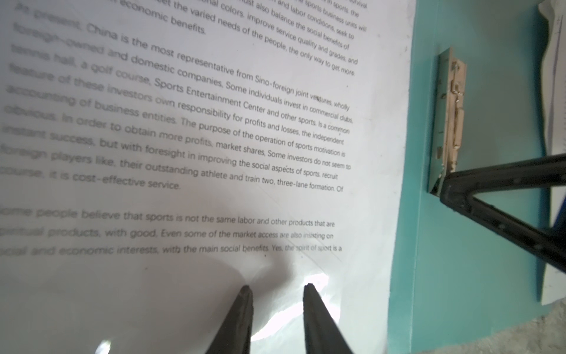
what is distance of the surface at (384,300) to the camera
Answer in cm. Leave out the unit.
12.7
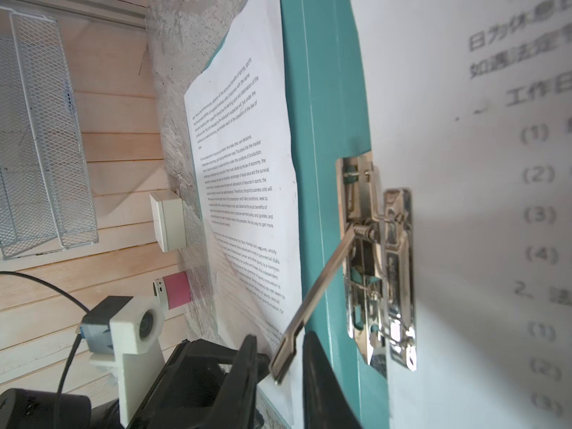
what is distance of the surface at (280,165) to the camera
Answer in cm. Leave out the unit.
15.6
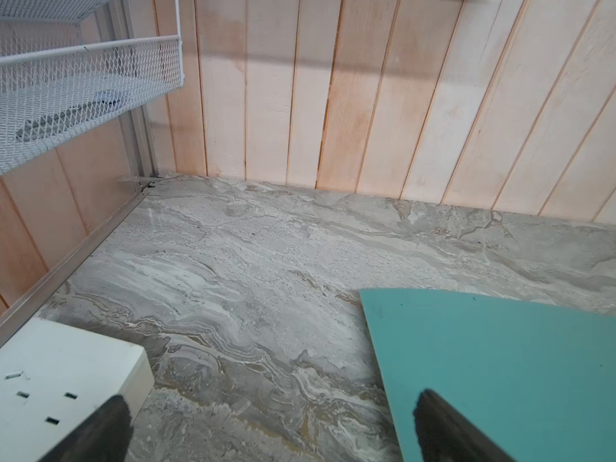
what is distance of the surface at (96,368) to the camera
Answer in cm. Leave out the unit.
15.6
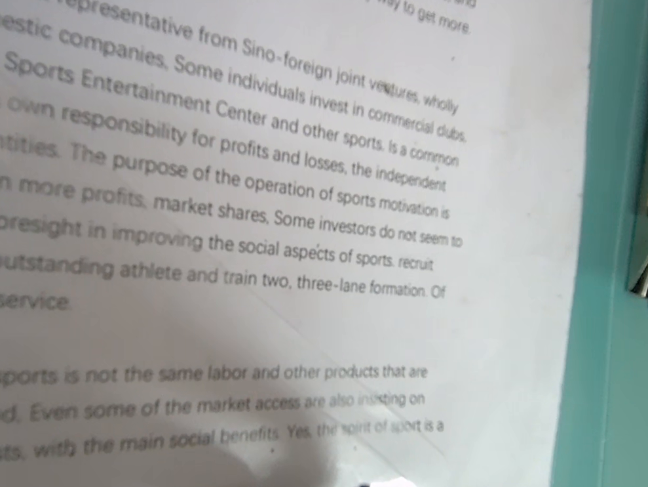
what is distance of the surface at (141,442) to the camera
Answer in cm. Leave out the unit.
8.5
